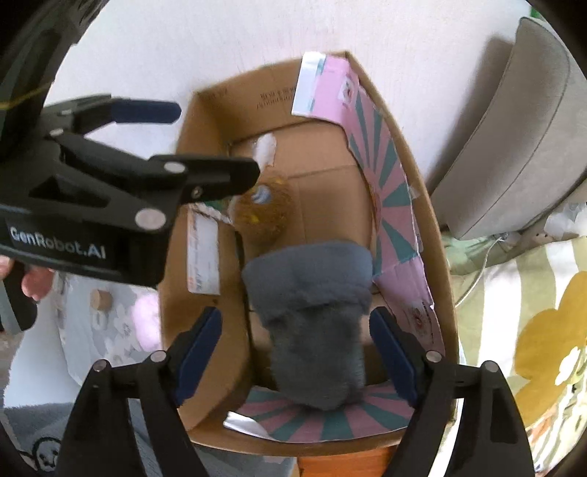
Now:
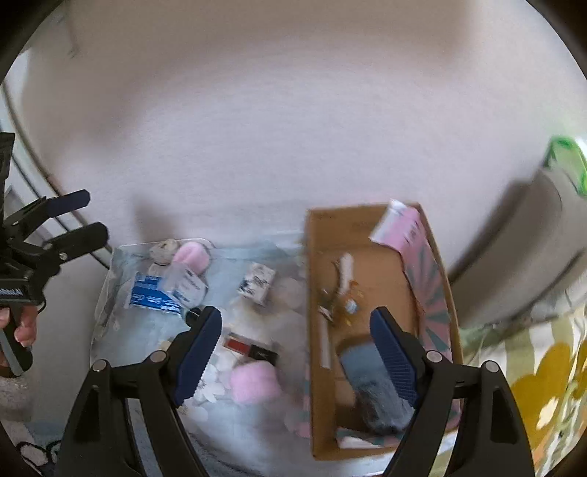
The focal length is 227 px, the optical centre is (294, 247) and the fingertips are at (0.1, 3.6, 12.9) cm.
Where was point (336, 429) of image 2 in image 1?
[249, 388]
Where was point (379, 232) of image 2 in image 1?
[302, 101]
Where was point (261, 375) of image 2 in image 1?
[152, 310]
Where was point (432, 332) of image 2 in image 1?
[390, 227]
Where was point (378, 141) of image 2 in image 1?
out of view
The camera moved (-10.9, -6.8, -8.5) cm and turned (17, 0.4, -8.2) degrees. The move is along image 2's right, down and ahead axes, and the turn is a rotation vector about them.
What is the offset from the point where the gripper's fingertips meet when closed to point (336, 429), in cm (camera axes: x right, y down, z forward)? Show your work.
Match in image 1: (249, 388)
Lens distortion: too large to triangulate
Depth by eye: about 21.3 cm
Right of the camera: about 5.3 cm
Down from the camera: about 22.9 cm
From the fingertips = (right, down, depth) - fingertips = (5.3, 22.9, 21.3) - (0.1, 3.6, 12.9) = (5.2, 19.3, 8.4) cm
If I closed now, would that point be between the fingertips? no
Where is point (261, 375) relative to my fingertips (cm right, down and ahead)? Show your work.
Match in image 1: (152, 310)
Lens distortion: too large to triangulate
Depth by eye: about 24.4 cm
Right of the camera: about -4.1 cm
Down from the camera: about 15.7 cm
From the fingertips = (right, down, depth) - fingertips = (-4.1, 15.7, 24.4) - (0.1, 3.6, 12.9) = (-4.2, 12.1, 11.5) cm
If I closed now, would that point be between the fingertips? no
